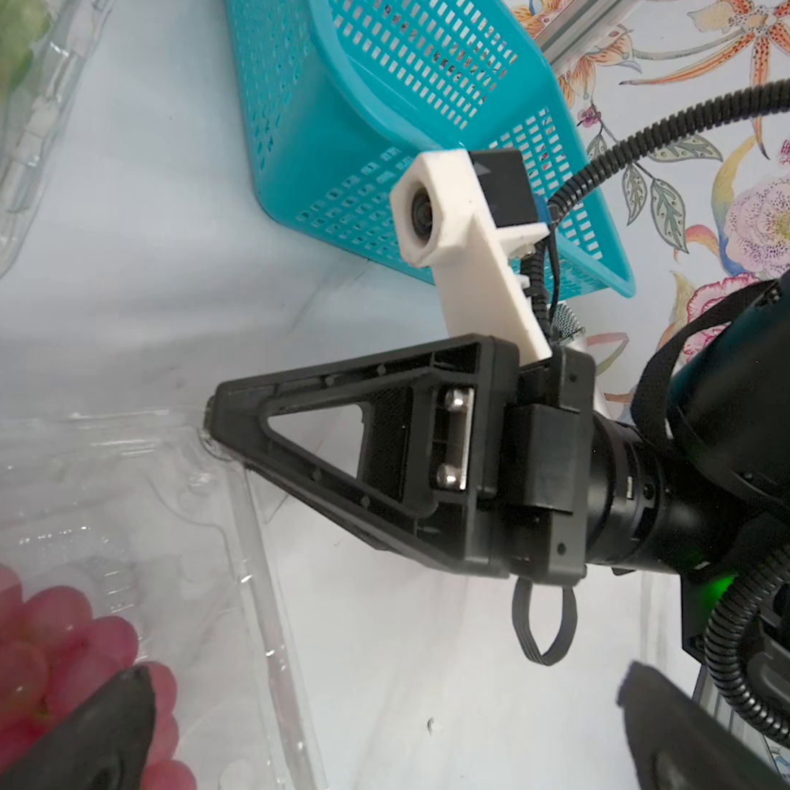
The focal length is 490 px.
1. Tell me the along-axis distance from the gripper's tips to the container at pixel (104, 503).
roughly 0.081m
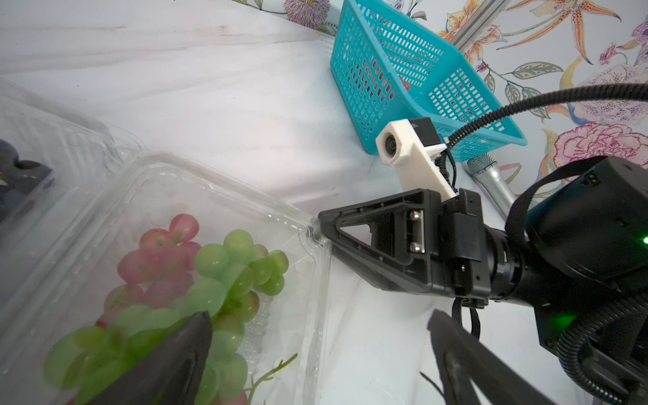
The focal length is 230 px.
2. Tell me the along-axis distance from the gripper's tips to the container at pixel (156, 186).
roughly 0.103m
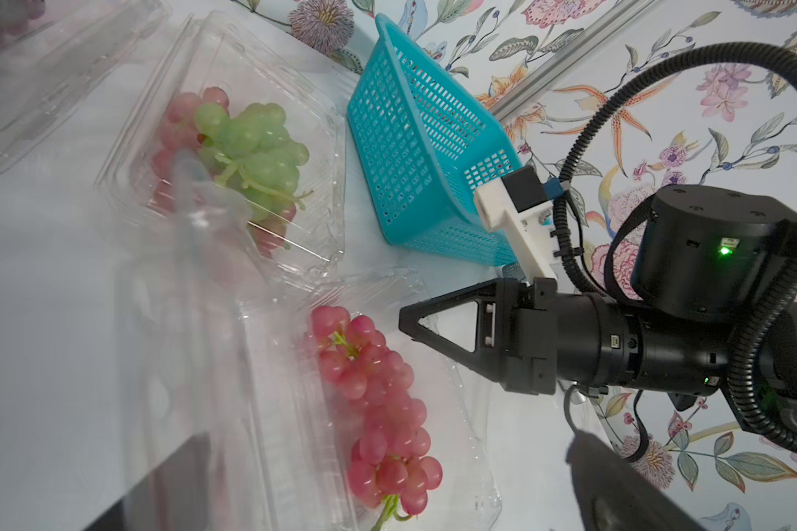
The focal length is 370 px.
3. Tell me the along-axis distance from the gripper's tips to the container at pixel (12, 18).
roughly 0.163m
